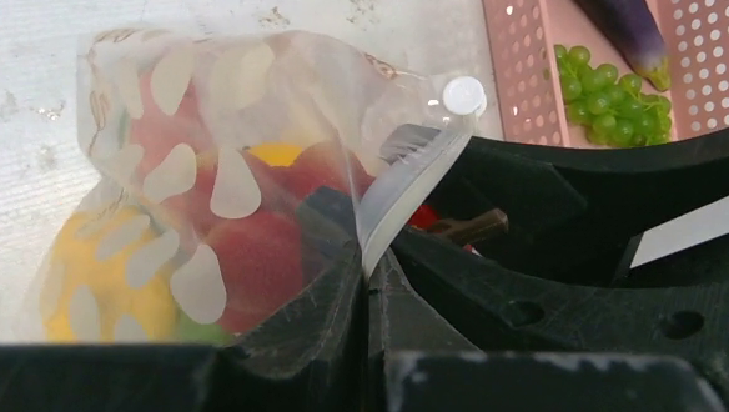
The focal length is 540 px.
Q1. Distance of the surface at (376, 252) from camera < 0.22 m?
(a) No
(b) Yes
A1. b

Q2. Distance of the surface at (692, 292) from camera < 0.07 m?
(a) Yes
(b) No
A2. b

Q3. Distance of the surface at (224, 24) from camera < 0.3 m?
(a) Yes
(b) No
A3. b

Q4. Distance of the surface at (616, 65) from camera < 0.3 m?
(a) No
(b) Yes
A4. a

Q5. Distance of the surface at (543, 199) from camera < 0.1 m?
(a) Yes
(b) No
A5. b

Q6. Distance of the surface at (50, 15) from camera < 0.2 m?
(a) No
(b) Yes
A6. a

